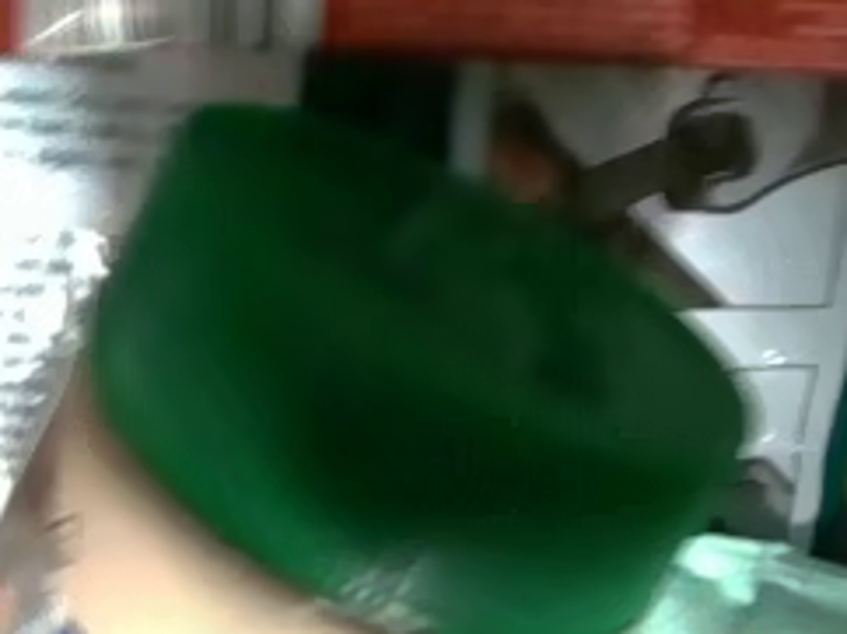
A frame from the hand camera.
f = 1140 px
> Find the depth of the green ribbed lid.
around 0.093 m
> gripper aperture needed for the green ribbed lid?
around 0.058 m
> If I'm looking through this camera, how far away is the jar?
around 0.092 m
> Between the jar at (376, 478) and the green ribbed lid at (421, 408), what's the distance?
around 0.007 m
